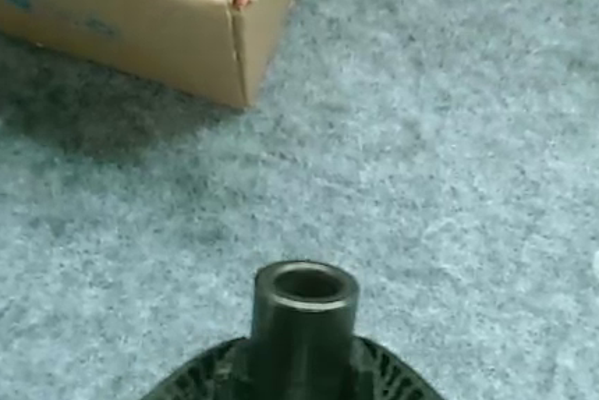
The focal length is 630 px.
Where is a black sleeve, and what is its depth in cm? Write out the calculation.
Location: (301, 368)
Edges: (244, 358), (348, 374)
Size in the image = sqrt((348 - 244)**2 + (374 - 358)**2) = 105 px
Physical size ~ 1.9 cm
Distance from the camera = focal length * physical size / size in the image = 630 * 1.9 / 105 = 11.4 cm
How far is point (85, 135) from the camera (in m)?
0.183
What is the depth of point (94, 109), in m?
0.185
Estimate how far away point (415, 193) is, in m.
0.185
